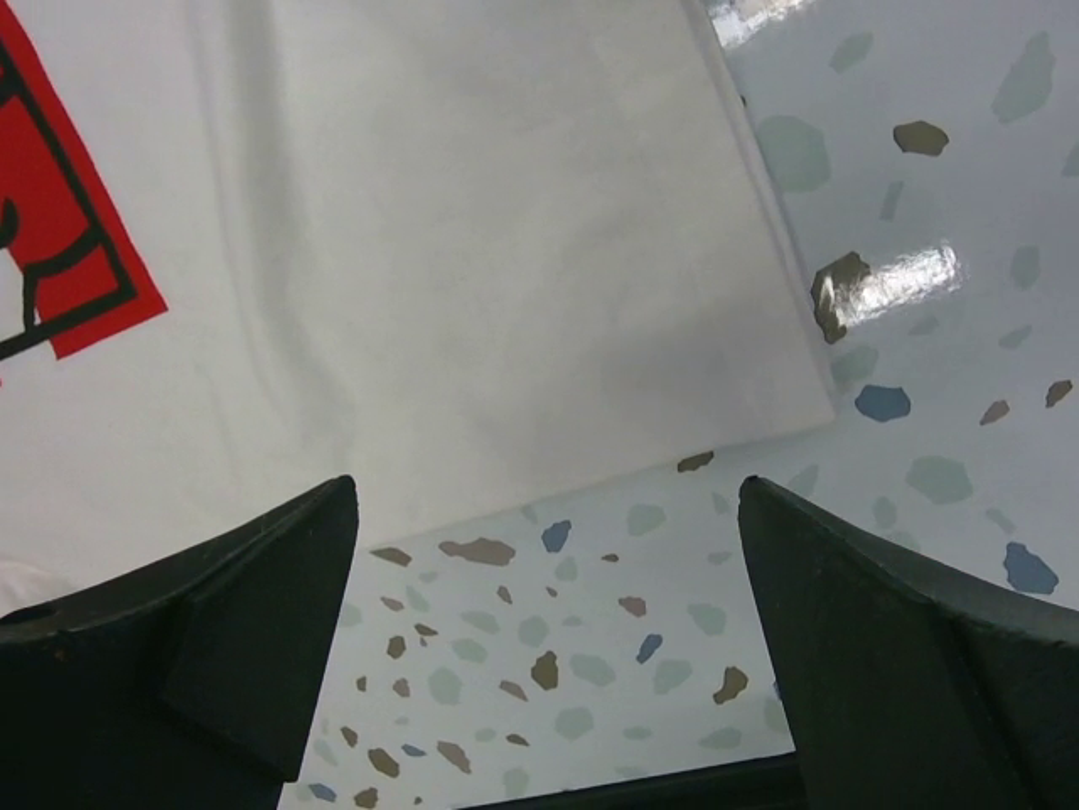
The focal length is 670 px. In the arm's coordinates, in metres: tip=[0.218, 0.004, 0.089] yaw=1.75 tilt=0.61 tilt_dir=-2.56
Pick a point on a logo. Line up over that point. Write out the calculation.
Logo: at (51, 220)
Spot straight below the gripper: (613, 395)
Offset right in the image ≈ -0.221 m
Offset up in the image ≈ 0.055 m
Image right, in the arm's axes = (cos(yaw), sin(yaw)) = (cos(1.75), sin(1.75)) = (-0.178, 0.984)
Image up, in the arm's axes = (-sin(yaw), cos(yaw)) = (-0.984, -0.178)
Move = offset right · image right + offset up · image up = -0.221 · (-0.178, 0.984) + 0.055 · (-0.984, -0.178) = (-0.015, -0.227) m
New position = tip + move = (0.218, 0.004) + (-0.015, -0.227) = (0.203, -0.223) m
Length of the move = √((-0.015)² + (-0.227)²) = 0.227 m
Lined up before moving (within 0.02 m)? 0.227 ≥ 0.02, so no
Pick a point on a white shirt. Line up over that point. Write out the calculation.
White shirt: at (439, 270)
Spot straight below the gripper: (613, 395)
Offset right in the image ≈ -0.060 m
Offset up in the image ≈ 0.039 m
Image right, in the arm's axes = (cos(yaw), sin(yaw)) = (cos(1.75), sin(1.75)) = (-0.178, 0.984)
Image up, in the arm's axes = (-sin(yaw), cos(yaw)) = (-0.984, -0.178)
Move = offset right · image right + offset up · image up = -0.060 · (-0.178, 0.984) + 0.039 · (-0.984, -0.178) = (-0.028, -0.066) m
New position = tip + move = (0.218, 0.004) + (-0.028, -0.066) = (0.190, -0.062) m
Length of the move = √((-0.028)² + (-0.066)²) = 0.072 m
Lined up before moving (within 0.02 m)? 0.072 ≥ 0.02, so no
